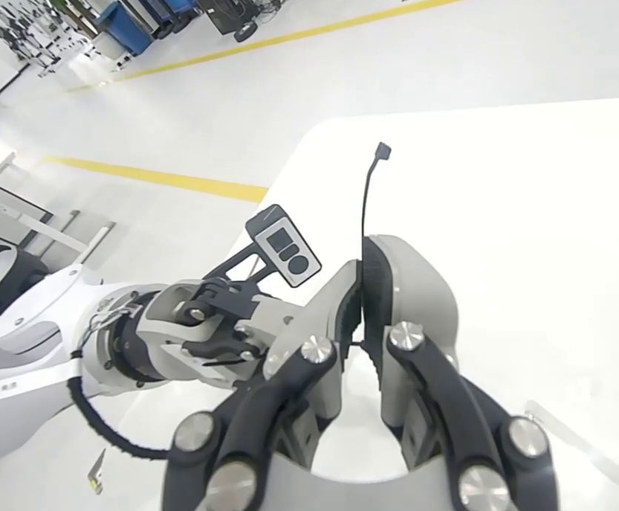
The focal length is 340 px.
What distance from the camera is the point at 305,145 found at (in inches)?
23.23

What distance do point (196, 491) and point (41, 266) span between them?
9.666 ft

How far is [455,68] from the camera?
1513 millimetres

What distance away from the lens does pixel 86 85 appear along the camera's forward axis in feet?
17.045

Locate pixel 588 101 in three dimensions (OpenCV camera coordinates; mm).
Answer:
(317, -174, 328)

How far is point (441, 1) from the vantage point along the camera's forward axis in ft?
6.131

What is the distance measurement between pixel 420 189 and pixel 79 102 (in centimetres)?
585.8

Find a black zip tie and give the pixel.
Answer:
(383, 152)

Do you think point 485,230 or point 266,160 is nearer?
point 485,230

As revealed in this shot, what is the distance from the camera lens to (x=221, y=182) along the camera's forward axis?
2.124 m

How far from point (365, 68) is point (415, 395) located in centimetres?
220.3

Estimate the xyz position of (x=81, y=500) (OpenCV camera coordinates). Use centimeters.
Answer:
(-88.9, 98.7, 149.4)

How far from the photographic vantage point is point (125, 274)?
2135mm

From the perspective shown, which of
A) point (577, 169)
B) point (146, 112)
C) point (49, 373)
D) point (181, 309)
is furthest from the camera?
point (146, 112)

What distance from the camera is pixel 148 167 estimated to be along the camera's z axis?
9.249 ft

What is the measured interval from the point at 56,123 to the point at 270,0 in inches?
128.85

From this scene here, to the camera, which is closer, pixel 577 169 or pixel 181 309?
pixel 181 309

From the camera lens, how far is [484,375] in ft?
0.832
